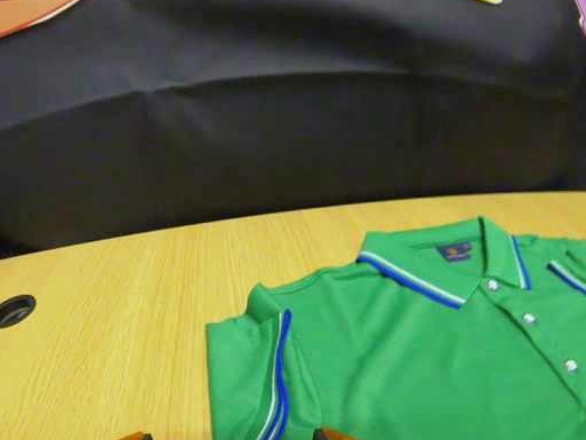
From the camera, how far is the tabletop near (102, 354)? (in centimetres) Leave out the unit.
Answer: 19.1
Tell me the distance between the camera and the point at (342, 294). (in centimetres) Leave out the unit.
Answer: 24.8
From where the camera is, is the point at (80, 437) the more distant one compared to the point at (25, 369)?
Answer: no
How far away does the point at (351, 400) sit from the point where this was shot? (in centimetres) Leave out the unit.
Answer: 16.3
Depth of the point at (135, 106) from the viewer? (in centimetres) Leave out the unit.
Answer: 34.1
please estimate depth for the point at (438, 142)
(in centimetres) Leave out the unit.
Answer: 43.0
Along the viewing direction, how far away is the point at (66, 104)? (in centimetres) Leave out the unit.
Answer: 31.8
